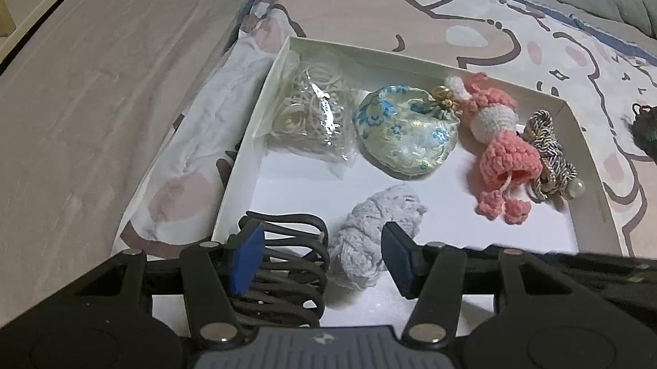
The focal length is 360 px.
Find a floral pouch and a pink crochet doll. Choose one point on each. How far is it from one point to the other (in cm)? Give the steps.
Floral pouch: pixel (407, 133), depth: about 28.5 cm
Pink crochet doll: pixel (504, 143), depth: about 27.2 cm
Difference across the image: about 8.4 cm
Depth difference = 28.5 - 27.2 = 1.3 cm
Straight-line distance = sqrt(difference across the image^2 + depth difference^2) = sqrt(8.4^2 + 1.3^2) = 8.5 cm
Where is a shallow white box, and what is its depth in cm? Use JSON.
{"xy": [248, 143], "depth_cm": 24.2}
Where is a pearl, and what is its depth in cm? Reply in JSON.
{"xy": [575, 188], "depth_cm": 26.9}
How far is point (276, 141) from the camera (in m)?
0.283
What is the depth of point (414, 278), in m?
0.100
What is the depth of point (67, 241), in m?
0.222
